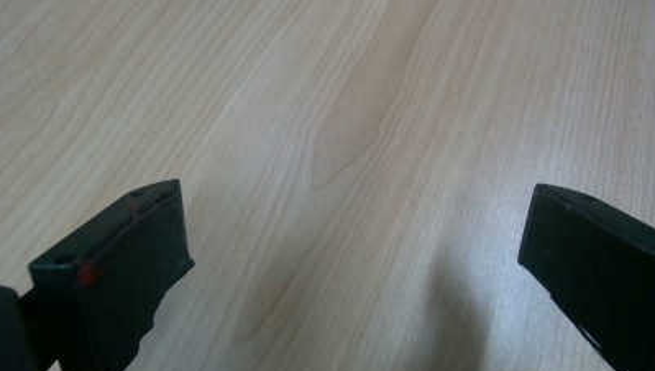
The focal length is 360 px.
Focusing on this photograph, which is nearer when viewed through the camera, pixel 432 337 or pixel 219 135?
pixel 432 337

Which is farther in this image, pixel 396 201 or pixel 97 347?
pixel 396 201

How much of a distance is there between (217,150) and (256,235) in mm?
42

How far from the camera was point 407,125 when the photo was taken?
0.480 feet

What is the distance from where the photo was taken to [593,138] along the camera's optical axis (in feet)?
0.455

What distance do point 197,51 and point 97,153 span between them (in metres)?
0.067

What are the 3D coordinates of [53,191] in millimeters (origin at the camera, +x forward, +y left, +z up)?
(143, 112, -2)

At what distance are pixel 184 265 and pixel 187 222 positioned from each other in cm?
4.8

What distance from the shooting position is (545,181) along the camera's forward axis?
0.132m

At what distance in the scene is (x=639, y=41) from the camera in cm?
15.9

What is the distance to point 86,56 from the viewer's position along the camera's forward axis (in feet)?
0.579

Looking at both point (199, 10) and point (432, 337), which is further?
point (199, 10)

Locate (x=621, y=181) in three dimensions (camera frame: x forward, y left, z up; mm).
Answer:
(131, -107, 1)

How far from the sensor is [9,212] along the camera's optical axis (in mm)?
140

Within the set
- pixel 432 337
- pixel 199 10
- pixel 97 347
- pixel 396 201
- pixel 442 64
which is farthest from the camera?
pixel 199 10

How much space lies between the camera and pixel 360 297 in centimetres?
11.8

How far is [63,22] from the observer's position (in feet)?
0.621

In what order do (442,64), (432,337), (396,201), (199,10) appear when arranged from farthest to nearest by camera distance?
(199,10) → (442,64) → (396,201) → (432,337)

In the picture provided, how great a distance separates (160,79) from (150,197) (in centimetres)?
11.0

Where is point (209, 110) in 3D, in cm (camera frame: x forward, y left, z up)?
(15.6, 5.2, 3.3)

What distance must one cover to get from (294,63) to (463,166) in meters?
0.089

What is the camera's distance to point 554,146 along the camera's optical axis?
0.454ft

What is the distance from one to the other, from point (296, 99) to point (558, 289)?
0.385ft
